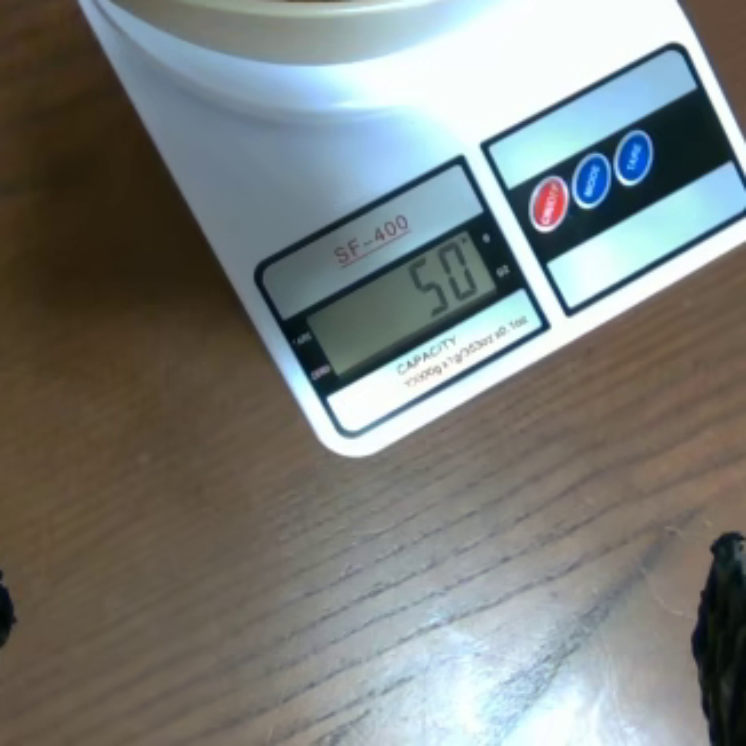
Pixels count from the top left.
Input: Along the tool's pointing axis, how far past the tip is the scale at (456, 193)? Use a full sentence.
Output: Measured along the approach axis, the fingertips are short of the scale by 0.138 m.
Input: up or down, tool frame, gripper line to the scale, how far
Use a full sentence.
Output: According to the wrist camera, the scale sits relative to the claw's center line at 0.015 m up.
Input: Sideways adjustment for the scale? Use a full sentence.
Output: The lateral shift required before the jaws line up with the scale is 0.029 m right.
